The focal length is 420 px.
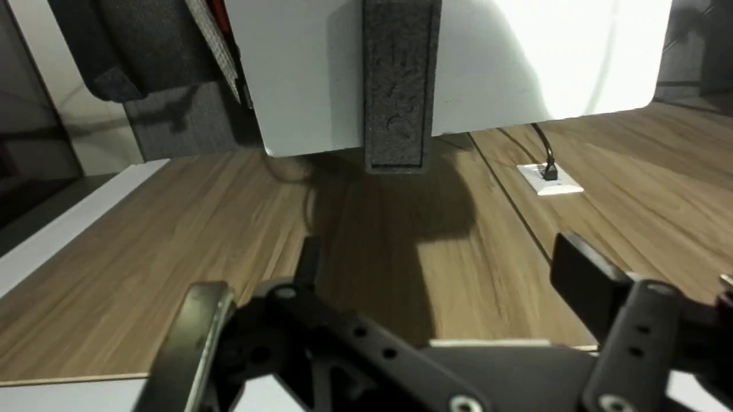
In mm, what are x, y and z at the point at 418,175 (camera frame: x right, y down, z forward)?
(118, -71, 953)

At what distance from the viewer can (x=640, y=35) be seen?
0.29m

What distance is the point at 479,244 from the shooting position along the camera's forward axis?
67.4cm

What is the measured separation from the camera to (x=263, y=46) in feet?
1.01

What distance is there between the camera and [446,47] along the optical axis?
301 mm

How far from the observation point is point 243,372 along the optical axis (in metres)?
0.12

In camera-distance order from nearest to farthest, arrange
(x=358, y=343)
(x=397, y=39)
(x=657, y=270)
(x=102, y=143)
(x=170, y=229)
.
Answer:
(x=358, y=343) < (x=397, y=39) < (x=657, y=270) < (x=170, y=229) < (x=102, y=143)

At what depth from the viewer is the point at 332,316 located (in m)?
0.10

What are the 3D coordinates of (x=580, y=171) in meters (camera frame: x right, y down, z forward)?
(0.428, -0.070, 0.838)

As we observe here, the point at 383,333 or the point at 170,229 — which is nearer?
the point at 383,333

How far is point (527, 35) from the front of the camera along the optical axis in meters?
0.29

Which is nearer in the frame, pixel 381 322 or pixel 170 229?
pixel 381 322

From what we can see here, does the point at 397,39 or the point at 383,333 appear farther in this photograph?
the point at 397,39

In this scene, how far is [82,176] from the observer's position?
135.8 cm

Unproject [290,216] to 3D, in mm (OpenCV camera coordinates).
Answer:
(-158, 20, 870)

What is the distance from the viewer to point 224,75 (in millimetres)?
357

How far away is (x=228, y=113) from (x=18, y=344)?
0.81m

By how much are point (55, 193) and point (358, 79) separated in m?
1.29

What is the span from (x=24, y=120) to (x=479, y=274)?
55.71 inches

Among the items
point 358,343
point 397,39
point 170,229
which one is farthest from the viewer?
point 170,229

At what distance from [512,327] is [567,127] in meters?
0.73

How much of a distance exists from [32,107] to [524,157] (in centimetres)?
140.9

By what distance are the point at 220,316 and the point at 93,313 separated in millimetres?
712
